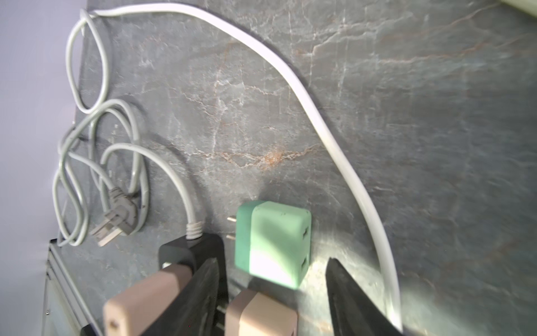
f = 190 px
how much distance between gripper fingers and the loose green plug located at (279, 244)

0.02m.

